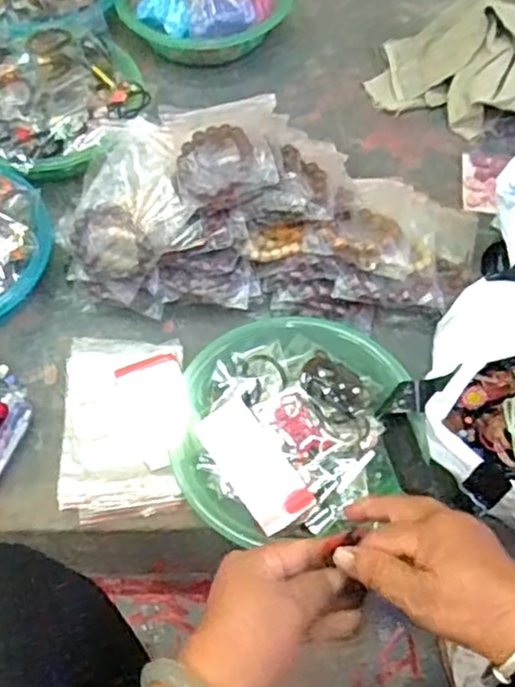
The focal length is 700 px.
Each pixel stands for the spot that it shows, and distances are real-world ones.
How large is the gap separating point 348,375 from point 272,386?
0.247 feet

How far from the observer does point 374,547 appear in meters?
0.41

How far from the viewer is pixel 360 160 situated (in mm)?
924

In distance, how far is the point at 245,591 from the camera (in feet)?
1.27

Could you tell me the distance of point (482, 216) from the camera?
34.72 inches

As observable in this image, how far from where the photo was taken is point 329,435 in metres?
0.65

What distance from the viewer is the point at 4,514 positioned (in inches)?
26.09

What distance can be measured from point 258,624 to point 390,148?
71.7cm

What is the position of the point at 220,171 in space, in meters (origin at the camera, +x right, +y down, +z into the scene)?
(-0.038, -0.175, 0.729)

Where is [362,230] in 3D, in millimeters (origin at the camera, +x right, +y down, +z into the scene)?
(110, -118, 754)

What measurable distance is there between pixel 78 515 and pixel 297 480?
0.714ft

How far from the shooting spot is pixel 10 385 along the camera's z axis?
71.1 centimetres

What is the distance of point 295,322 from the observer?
0.71 m

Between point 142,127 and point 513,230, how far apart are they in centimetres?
41.6

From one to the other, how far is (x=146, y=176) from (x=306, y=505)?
38.3 cm

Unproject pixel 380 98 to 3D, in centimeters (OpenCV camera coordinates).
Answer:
(16.5, -32.8, 97.9)

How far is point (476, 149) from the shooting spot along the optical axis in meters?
0.94

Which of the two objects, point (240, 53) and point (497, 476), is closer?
point (497, 476)

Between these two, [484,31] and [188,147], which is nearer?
[188,147]

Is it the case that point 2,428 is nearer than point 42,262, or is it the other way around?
point 2,428

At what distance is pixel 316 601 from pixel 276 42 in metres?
0.85

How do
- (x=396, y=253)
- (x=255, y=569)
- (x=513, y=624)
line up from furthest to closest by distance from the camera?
1. (x=396, y=253)
2. (x=255, y=569)
3. (x=513, y=624)

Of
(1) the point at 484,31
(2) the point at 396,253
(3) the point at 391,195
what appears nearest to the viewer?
(2) the point at 396,253
